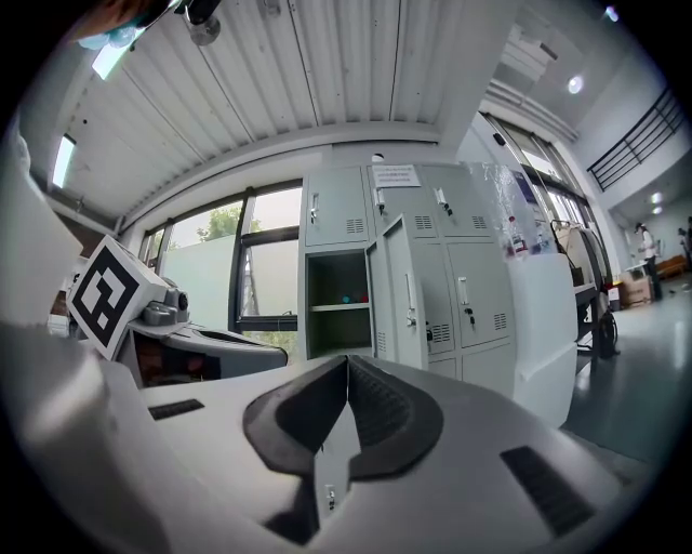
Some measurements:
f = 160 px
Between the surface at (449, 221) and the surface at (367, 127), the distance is 140.8 centimetres.
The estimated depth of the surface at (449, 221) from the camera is 62.9 centimetres.
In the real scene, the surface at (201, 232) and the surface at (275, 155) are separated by 141.0 centimetres, point to point.
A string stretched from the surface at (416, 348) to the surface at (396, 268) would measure 21.7 centimetres.
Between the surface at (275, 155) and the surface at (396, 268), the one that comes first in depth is the surface at (396, 268).
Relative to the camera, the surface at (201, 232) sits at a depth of 172.2 centimetres.
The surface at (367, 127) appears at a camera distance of 127.5 centimetres.
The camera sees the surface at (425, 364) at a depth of 31.6 centimetres.
